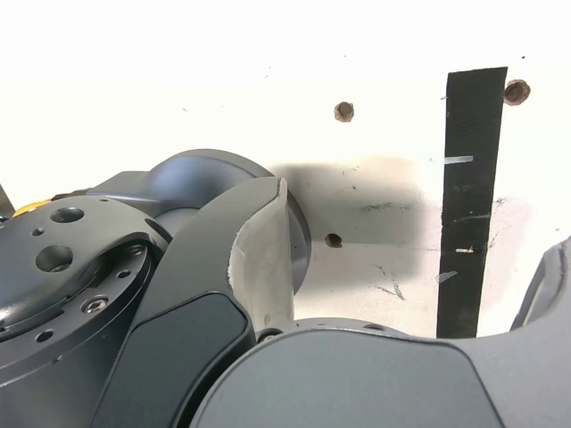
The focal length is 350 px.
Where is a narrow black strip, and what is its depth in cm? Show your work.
Location: (475, 93)
Opposite edges: (444, 199), (491, 204)
Size in the image = √((491 - 444)² + (204 - 199)²) = 47 px
Actual size ≈ 2.0 cm
Depth = focal length × actual size / size in the image = 350 × 2.0 / 47 = 14.9 cm
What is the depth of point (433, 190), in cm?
16.0
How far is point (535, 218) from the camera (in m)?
0.153
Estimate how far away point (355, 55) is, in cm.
14.3
